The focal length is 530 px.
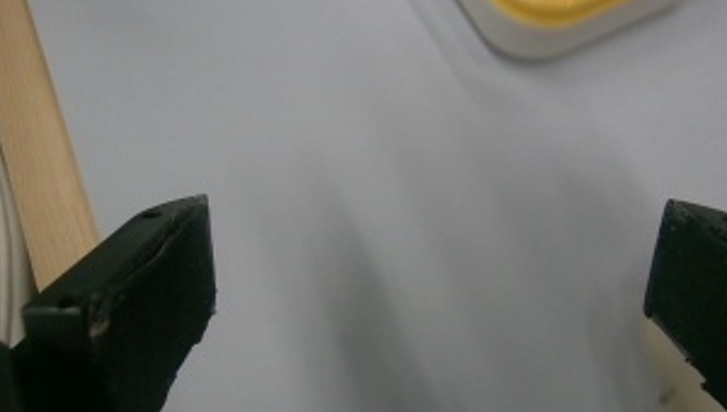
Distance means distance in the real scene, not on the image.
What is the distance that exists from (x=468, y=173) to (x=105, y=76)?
0.148 meters

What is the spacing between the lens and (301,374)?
17.1 cm

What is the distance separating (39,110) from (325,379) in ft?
0.496

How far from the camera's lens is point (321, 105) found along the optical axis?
0.203 meters

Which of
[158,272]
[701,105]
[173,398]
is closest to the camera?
[158,272]

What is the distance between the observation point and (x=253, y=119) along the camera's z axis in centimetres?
20.2

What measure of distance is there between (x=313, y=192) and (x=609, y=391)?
118 mm

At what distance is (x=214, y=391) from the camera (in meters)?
0.170

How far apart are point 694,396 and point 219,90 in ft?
0.647

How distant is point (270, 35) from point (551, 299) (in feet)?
0.485

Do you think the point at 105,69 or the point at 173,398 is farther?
the point at 105,69

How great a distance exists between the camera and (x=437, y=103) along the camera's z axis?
7.93 inches

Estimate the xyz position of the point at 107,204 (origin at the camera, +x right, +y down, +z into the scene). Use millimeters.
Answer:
(-92, 0, 193)

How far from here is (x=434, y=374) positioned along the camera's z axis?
6.67 inches

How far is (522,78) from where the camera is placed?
0.668 feet

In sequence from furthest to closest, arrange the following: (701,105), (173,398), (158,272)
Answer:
(701,105)
(173,398)
(158,272)

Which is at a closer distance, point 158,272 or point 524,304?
point 158,272

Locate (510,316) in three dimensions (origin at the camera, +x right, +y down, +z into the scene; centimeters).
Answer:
(4.9, 3.7, 17.4)

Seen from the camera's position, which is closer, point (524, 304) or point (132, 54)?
point (524, 304)

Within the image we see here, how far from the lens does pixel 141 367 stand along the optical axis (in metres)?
0.067

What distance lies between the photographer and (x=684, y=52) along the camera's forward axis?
8.08 inches

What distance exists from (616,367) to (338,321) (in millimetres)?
92

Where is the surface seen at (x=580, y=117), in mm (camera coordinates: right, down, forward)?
(83, -34, 197)
